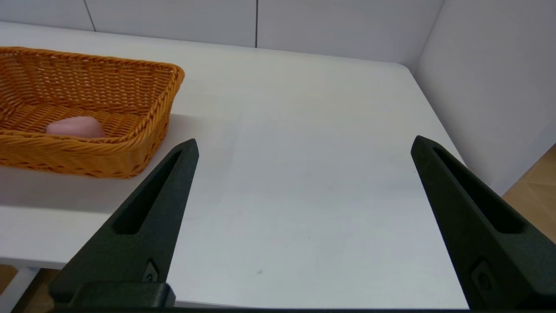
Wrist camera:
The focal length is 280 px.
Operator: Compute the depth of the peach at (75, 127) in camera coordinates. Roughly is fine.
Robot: About 34 cm
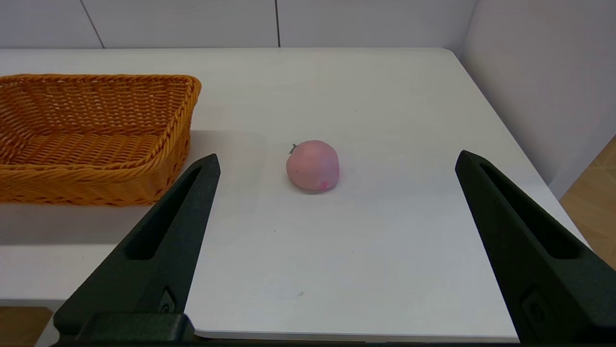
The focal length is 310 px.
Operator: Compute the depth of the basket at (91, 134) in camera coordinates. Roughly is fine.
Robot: About 43 cm
